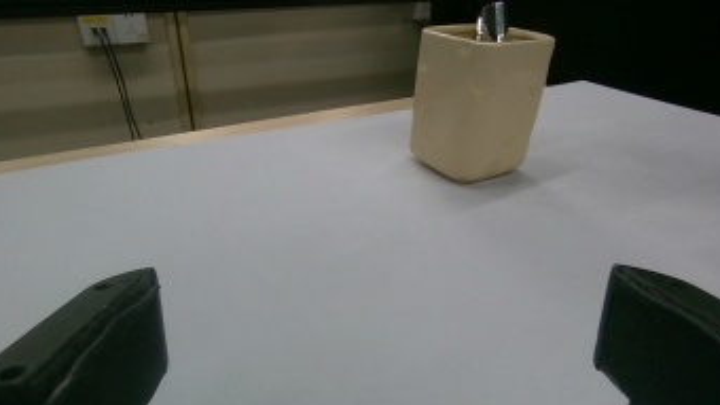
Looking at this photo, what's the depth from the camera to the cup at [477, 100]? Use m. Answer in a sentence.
Measured from the camera, the cup at [477, 100] is 0.333 m away.
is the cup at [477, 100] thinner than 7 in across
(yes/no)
Yes
